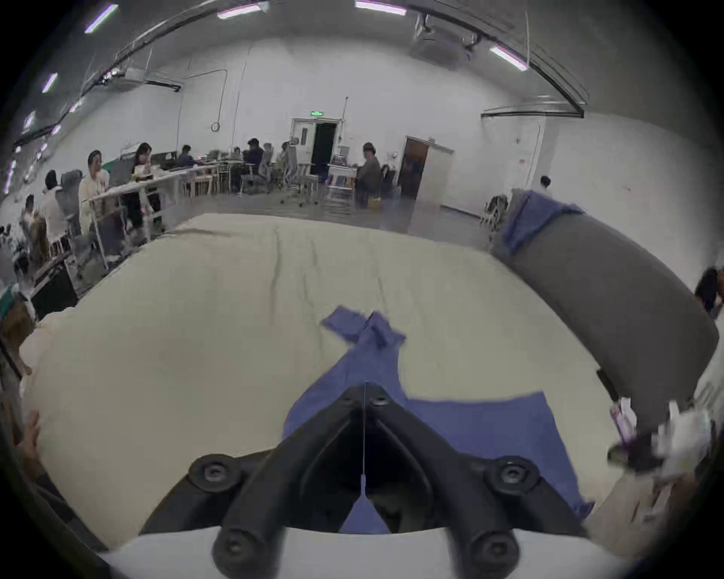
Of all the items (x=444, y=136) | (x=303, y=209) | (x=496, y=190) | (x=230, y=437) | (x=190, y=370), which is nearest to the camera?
(x=230, y=437)

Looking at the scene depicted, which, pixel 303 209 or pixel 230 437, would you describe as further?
pixel 303 209

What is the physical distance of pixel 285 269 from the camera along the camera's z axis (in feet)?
2.164

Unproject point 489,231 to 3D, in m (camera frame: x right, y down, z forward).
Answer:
(3.652, -1.702, 5.365)

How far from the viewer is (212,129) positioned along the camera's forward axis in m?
4.505

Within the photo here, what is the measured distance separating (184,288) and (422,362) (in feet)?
2.186

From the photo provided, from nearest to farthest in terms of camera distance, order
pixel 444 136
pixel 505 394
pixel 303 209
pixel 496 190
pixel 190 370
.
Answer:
pixel 190 370
pixel 505 394
pixel 303 209
pixel 444 136
pixel 496 190

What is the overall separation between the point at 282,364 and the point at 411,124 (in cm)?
731.0

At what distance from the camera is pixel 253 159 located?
3480 millimetres

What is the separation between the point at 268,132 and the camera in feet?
16.370

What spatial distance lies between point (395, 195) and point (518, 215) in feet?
16.934

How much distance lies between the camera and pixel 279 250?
2.515 feet

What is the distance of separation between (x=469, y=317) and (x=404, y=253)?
0.453m

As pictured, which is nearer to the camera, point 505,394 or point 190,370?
point 190,370

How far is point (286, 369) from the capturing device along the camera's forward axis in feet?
1.225

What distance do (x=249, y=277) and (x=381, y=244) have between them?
0.634 metres

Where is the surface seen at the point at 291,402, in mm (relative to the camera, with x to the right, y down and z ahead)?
(-120, 191, 321)

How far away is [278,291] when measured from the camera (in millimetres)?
562

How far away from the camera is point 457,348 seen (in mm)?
499

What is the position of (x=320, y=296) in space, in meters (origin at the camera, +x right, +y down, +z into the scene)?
(-0.115, 0.018, 0.578)

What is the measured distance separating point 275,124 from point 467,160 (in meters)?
6.256

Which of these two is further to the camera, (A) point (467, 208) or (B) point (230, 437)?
(A) point (467, 208)

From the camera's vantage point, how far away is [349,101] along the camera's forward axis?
185.73 inches
